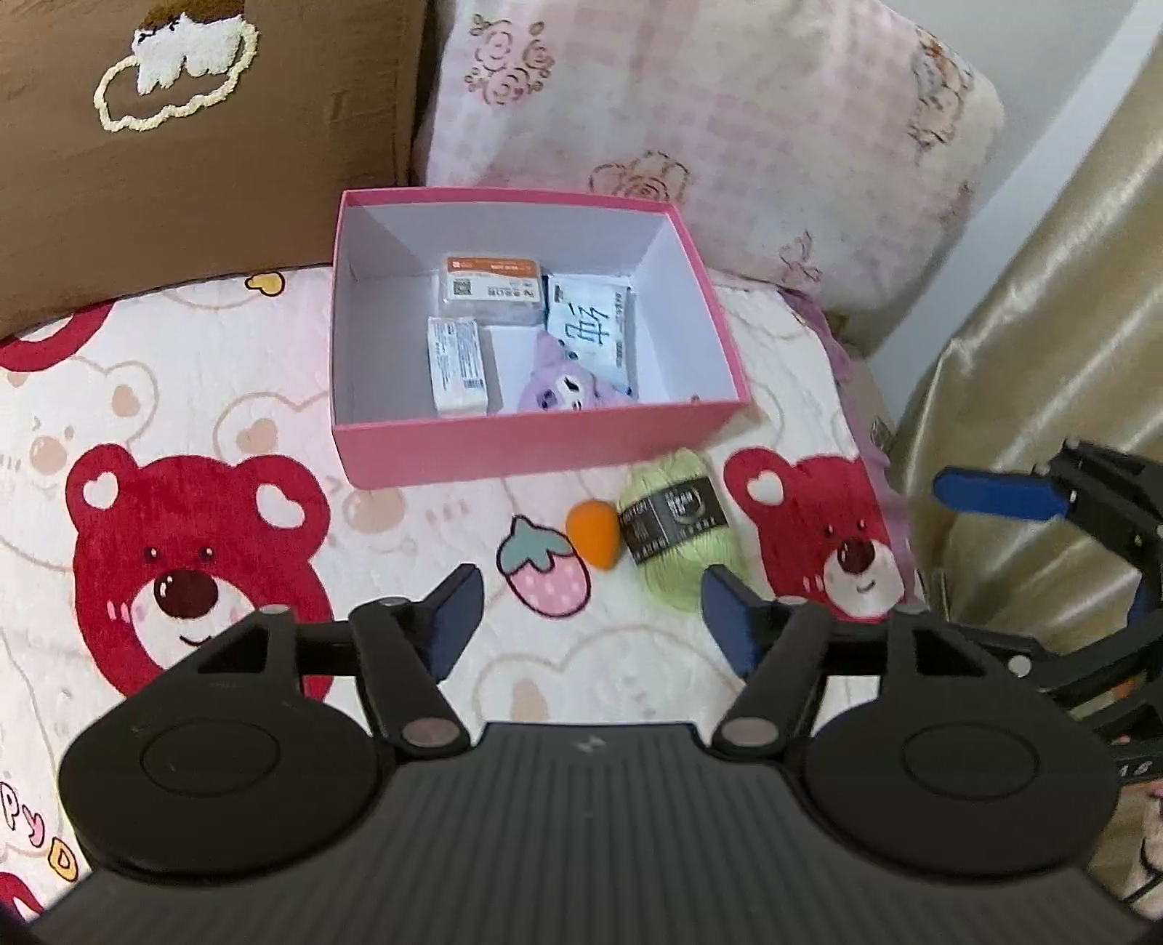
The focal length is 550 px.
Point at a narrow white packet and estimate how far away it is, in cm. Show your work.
Location: (456, 357)
Edges: (430, 368), (483, 362)
Apparent size = √((483 − 430)² + (368 − 362)²) = 53 px
Actual size ≈ 4.4 cm
Distance from the camera = focal length × actual size / apparent size = 550 × 4.4 / 53 = 45.7 cm
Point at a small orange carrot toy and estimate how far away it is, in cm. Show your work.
Location: (594, 535)
Edges: (587, 499), (599, 570)
Apparent size = √((599 − 587)² + (570 − 499)²) = 72 px
Actual size ≈ 5.5 cm
Distance from the camera = focal length × actual size / apparent size = 550 × 5.5 / 72 = 42.0 cm
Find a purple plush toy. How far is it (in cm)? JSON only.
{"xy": [564, 389], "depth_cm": 42.9}
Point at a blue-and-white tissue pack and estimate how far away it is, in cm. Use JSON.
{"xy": [593, 331], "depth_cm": 47.4}
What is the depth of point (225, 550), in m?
0.34
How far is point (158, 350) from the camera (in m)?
0.37
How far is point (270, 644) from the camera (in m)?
0.08
